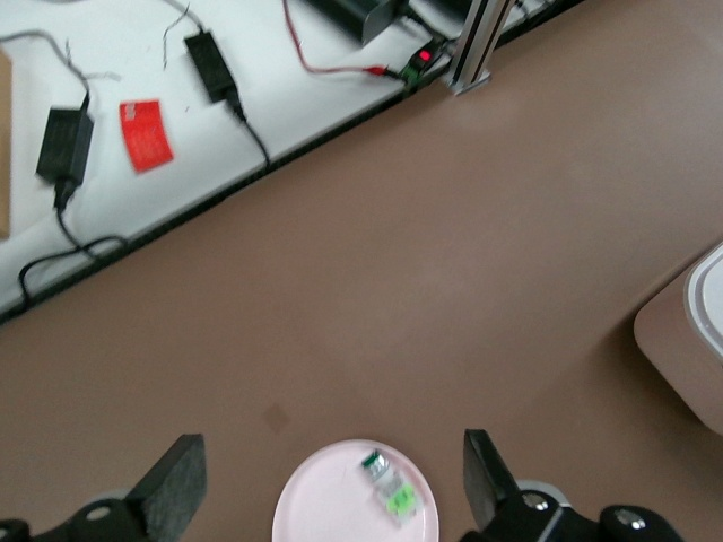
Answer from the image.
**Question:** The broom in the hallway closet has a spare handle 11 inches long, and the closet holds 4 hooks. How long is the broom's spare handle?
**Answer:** The broom's spare handle is 11 inches long.

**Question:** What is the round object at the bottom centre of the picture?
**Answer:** A pale pink plate

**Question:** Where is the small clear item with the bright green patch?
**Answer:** On the pink plate

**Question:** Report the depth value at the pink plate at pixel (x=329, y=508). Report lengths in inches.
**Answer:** It's about 19.6 inches away.

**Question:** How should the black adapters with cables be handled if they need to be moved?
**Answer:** Hold them by their bodies and avoid pulling on the cables.

